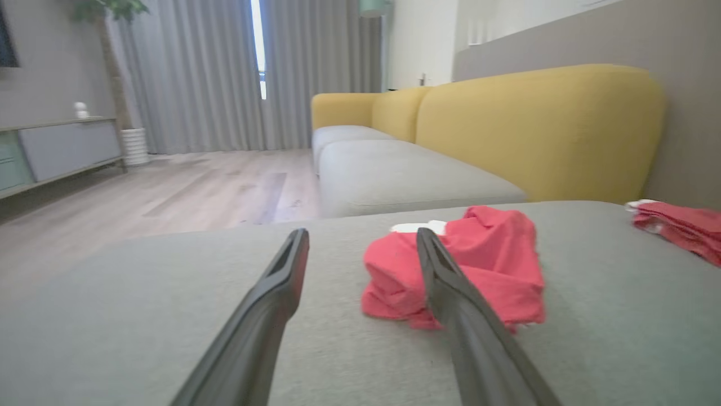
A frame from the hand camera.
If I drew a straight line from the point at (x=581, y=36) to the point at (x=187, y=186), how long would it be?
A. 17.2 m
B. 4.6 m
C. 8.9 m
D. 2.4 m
D.
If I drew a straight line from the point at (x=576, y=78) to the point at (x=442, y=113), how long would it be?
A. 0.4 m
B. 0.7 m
B.
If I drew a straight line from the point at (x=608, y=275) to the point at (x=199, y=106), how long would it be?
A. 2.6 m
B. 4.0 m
B.
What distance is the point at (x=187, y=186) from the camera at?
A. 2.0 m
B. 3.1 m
A.
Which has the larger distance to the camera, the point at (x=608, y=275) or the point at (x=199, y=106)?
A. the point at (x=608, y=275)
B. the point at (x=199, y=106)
B.
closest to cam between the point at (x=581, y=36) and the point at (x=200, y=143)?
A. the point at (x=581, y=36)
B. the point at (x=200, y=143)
A.
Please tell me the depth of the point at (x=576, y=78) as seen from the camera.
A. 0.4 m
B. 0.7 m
B.
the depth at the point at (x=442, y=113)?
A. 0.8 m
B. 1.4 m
B.
